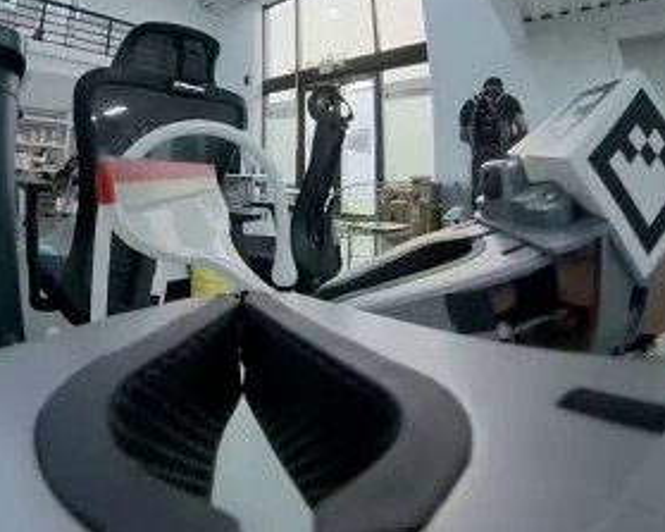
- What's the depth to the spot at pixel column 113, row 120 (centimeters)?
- 64.3 centimeters
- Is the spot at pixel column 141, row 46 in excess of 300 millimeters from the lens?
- yes
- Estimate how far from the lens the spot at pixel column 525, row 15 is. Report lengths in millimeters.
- 3175 millimeters
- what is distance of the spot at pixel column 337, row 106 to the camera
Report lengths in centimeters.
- 129.9 centimeters
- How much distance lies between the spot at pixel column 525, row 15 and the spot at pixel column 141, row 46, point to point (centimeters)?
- 418.6 centimeters
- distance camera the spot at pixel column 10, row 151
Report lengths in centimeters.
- 48.9 centimeters
